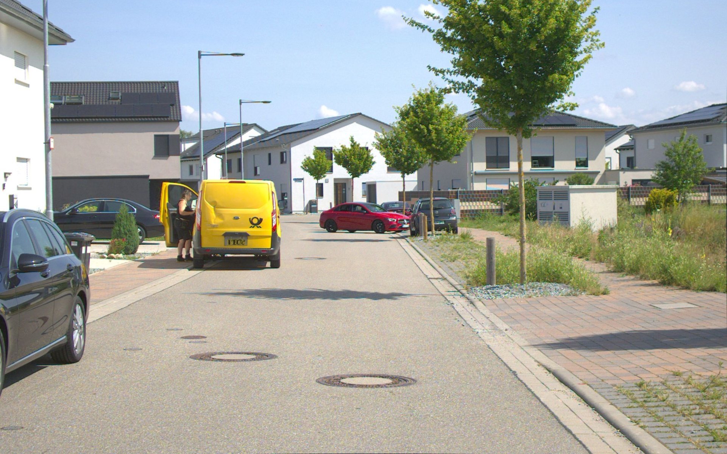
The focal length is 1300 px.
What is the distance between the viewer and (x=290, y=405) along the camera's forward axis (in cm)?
975

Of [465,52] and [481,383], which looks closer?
[481,383]

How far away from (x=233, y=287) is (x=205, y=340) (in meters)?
8.96

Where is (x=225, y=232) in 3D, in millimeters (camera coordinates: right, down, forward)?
(-2979, 227, 28489)

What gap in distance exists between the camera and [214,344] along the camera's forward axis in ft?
45.5

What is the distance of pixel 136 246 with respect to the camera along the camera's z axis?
3444 centimetres

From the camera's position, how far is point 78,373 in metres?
11.4

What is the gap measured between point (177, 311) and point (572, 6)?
777 cm

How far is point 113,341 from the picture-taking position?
14285mm

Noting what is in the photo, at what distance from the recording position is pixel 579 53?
2010cm

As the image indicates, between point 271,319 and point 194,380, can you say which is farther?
point 271,319

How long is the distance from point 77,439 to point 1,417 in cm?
112

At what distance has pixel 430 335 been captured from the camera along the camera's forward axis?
15100 millimetres

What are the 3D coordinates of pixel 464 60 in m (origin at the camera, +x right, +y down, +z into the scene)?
(1.70, -2.64, 21.32)

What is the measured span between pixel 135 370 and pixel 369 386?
2317 millimetres

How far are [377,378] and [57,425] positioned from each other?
10.9 ft

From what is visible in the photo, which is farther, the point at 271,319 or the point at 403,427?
the point at 271,319

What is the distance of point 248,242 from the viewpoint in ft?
93.2

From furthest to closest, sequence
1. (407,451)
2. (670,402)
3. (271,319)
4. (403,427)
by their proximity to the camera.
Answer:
1. (271,319)
2. (670,402)
3. (403,427)
4. (407,451)

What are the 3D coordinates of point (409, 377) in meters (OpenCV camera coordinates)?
(0.43, 1.35, 11.42)

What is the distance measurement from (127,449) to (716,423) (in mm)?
3865

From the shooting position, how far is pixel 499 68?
20.8 metres

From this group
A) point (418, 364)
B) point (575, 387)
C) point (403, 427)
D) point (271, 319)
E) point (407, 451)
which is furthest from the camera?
point (271, 319)
